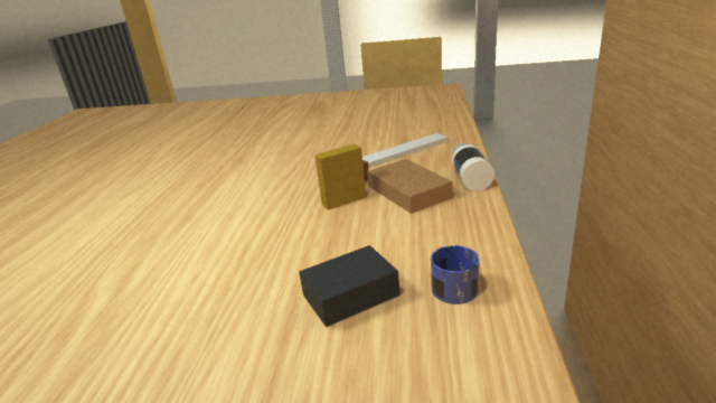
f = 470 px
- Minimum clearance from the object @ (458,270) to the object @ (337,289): 0.032 m
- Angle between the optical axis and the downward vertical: 63°
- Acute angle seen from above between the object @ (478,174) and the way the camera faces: 0°
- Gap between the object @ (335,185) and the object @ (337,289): 0.154 m
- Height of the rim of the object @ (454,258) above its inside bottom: 0.030 m
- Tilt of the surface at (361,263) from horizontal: 0°
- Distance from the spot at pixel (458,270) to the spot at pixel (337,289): 0.131 m
